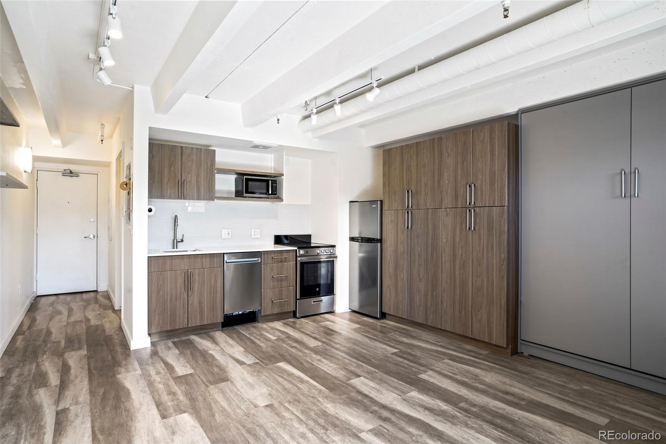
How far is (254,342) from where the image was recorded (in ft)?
13.0

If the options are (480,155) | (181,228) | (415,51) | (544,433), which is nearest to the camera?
(544,433)

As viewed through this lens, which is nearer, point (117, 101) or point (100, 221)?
point (117, 101)

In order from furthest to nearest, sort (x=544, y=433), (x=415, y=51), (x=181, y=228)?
(x=181, y=228) > (x=415, y=51) > (x=544, y=433)

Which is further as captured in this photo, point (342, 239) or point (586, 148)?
point (342, 239)

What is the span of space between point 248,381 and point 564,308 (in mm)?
2785

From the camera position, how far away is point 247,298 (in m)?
4.56

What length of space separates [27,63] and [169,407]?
2.68 meters

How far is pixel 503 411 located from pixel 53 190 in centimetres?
731

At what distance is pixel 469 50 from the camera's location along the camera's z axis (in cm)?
282

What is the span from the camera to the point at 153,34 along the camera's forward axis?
277 centimetres

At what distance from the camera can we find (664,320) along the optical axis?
269 cm

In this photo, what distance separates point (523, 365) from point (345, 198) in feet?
9.82

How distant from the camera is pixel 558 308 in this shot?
3297 mm

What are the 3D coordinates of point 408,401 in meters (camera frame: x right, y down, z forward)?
(0.55, 1.29, 2.67)

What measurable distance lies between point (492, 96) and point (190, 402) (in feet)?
12.6

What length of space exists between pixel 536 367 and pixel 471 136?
224 cm

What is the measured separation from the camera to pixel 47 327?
4.45 metres

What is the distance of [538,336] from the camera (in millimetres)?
3445

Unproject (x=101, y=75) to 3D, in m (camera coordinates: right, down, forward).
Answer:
(-1.75, -1.11, 2.79)

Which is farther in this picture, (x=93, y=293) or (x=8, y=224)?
(x=93, y=293)

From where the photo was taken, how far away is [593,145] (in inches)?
121

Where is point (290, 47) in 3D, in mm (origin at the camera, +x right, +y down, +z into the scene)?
(-342, -1410, 2990)
